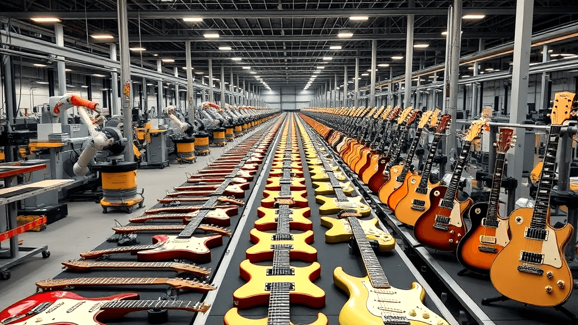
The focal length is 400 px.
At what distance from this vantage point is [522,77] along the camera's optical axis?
497 cm

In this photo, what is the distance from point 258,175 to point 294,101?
62722mm

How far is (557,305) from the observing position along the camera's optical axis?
2477 millimetres

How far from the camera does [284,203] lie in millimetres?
4395

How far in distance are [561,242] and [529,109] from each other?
45.6ft

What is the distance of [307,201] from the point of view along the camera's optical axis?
189 inches

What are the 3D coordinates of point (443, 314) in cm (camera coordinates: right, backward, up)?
(91, -234, -89)

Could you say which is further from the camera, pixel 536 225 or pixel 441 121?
pixel 441 121

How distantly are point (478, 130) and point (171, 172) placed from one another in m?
8.37

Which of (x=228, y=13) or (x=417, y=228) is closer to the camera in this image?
(x=417, y=228)

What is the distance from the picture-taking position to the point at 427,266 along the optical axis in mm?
3684

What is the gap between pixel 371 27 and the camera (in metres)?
16.6

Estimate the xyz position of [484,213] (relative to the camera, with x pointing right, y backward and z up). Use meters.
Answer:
(1.58, -3.24, -0.41)

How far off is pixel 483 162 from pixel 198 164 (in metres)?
8.10

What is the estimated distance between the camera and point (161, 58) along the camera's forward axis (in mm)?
22422

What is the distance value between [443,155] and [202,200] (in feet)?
11.6

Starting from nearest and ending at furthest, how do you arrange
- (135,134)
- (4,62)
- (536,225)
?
(536,225) → (4,62) → (135,134)

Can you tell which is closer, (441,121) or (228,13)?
(441,121)

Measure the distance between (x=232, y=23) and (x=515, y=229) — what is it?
54.5 ft

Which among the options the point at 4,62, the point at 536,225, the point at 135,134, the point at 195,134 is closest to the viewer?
the point at 536,225

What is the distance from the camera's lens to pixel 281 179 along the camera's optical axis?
6043 mm

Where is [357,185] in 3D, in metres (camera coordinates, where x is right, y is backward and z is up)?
(1.19, -7.02, -0.41)

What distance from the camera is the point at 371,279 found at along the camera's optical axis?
2561 millimetres
